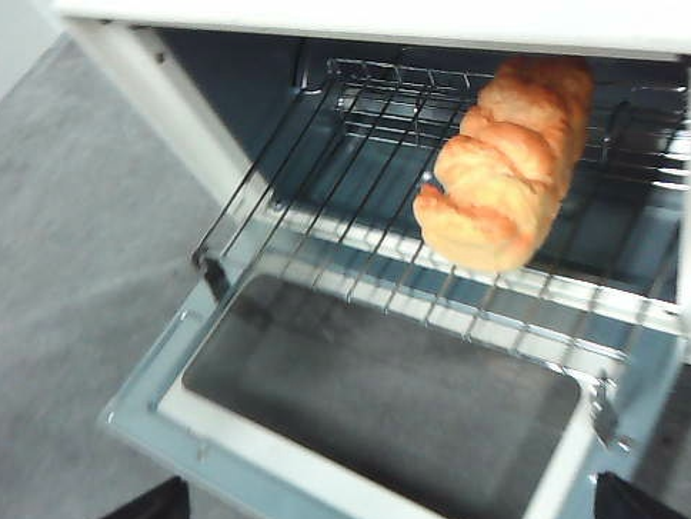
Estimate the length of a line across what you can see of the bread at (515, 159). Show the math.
Physical span ≈ 5.5 cm
Edges: (459, 129), (567, 188)
Span in the image = sqrt((567 - 459)^2 + (188 - 129)^2) = 123 px
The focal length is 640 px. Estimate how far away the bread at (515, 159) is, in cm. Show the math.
Depth = focal length * physical span / span in the image = 640 * 5.5 / 123 = 28.6 cm
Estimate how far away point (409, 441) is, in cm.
36.0
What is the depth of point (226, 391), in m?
0.423
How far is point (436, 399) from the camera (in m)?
0.367
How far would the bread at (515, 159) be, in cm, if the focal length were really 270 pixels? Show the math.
Depth = focal length * physical span / span in the image = 270 * 5.5 / 123 = 12.1 cm
